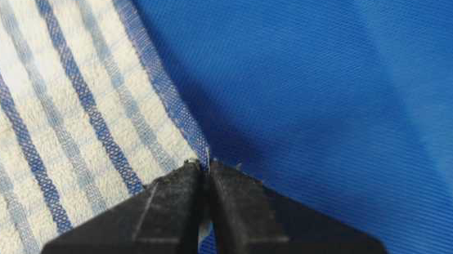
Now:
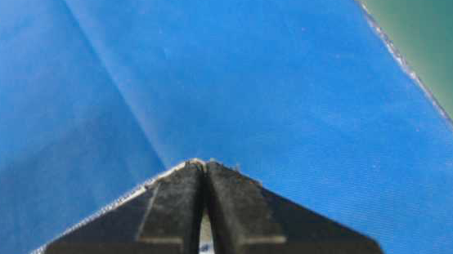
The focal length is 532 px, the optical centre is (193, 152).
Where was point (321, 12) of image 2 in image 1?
out of view
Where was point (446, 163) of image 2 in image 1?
out of view
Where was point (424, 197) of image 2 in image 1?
out of view
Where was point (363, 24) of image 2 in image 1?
out of view
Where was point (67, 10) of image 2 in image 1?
out of view
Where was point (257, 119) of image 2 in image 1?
out of view
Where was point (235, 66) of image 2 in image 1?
out of view
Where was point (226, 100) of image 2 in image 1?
out of view
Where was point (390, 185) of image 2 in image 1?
out of view
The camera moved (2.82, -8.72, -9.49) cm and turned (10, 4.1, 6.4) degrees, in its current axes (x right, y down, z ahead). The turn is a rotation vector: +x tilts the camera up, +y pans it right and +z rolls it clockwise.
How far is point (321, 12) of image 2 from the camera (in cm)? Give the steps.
In image 1: out of view, so can't triangulate
Depth ≈ 35.8 cm
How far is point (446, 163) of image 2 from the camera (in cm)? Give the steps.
In image 1: out of view, so can't triangulate
Depth ≈ 32.5 cm
